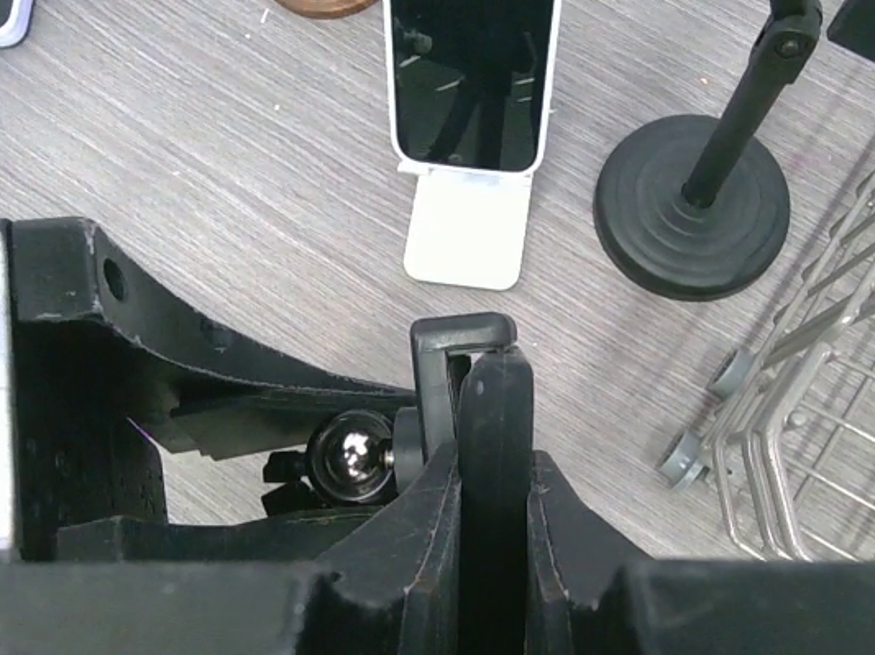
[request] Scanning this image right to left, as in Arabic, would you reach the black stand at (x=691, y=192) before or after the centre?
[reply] before
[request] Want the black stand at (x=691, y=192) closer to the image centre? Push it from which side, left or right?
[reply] right
